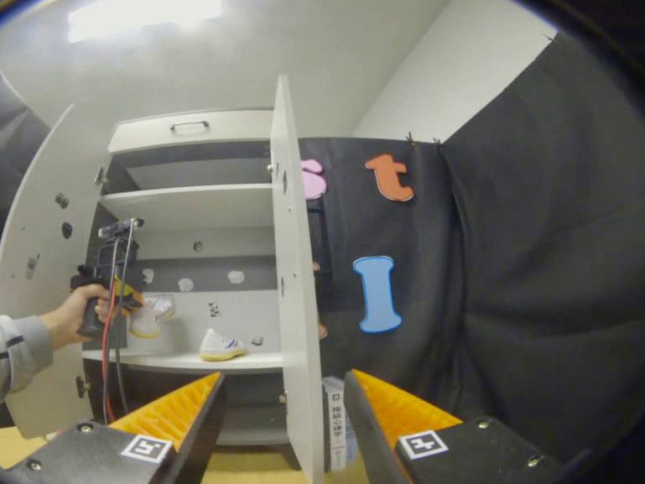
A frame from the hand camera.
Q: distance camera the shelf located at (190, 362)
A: 17.0 inches
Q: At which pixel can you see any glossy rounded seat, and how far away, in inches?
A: I can't tell, because I don't see any glossy rounded seat.
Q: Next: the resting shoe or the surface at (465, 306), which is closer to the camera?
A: The resting shoe
